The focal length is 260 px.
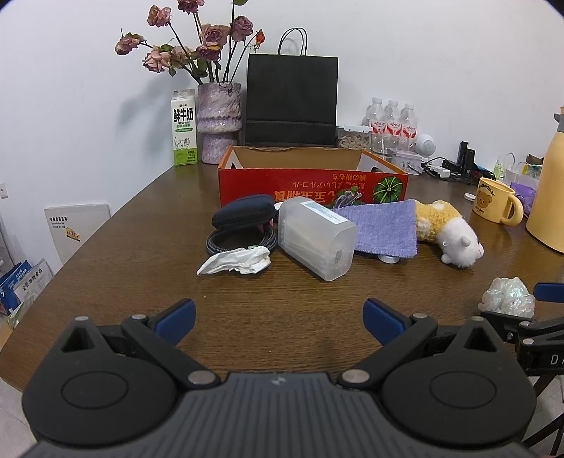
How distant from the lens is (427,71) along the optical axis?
0.691m

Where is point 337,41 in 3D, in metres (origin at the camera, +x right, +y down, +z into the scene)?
(0.185, -0.623, 0.659)

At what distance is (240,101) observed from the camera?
71.8 centimetres

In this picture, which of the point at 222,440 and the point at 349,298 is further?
the point at 349,298

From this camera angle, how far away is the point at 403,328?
0.096 meters

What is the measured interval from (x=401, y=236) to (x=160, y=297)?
0.942 feet

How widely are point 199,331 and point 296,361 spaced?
85 mm

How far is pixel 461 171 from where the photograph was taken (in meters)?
0.816

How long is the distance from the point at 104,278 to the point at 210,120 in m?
0.548

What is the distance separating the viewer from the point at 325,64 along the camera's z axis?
0.606 m

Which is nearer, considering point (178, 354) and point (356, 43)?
point (178, 354)

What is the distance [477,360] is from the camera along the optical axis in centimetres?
5.3

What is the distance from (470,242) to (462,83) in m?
0.862

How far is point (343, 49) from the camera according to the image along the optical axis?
2.206 ft

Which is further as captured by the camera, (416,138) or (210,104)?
(416,138)

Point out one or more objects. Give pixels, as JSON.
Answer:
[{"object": "coiled cable", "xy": [240, 241]}]

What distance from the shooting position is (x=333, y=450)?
0.118 ft

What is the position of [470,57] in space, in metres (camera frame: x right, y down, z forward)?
(0.740, -0.695, 0.637)
